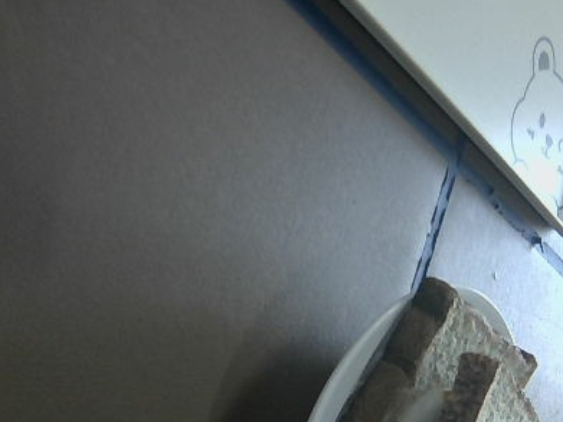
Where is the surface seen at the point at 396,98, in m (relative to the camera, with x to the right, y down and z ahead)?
(0.055, -0.053, 0.320)

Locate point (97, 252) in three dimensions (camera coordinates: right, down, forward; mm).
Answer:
(-57, 13, 210)

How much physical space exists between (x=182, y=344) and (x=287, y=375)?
5.8 centimetres

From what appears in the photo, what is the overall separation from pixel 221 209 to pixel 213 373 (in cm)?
6.1

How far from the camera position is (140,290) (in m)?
0.222

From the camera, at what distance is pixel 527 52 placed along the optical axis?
414mm

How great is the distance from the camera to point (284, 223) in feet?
0.883

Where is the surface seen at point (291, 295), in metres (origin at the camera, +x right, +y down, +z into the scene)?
(0.004, 0.035, 0.274)

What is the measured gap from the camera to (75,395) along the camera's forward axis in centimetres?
20.6

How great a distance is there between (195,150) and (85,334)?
7.2cm

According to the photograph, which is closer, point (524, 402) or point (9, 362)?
point (9, 362)

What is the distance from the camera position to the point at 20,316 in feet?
0.633

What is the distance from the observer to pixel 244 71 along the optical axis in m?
0.250

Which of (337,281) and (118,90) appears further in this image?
(337,281)

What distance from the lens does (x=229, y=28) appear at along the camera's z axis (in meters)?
0.244

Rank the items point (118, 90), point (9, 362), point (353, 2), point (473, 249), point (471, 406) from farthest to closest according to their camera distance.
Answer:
point (473, 249)
point (353, 2)
point (471, 406)
point (118, 90)
point (9, 362)

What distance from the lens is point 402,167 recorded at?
32.6cm

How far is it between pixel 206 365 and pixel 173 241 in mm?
49

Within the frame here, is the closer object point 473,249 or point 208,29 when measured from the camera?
point 208,29

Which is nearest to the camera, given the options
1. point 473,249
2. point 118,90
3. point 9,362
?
point 9,362

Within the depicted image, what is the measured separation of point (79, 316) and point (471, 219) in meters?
0.243

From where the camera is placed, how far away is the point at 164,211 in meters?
0.227

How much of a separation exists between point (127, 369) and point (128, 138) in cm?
7.5
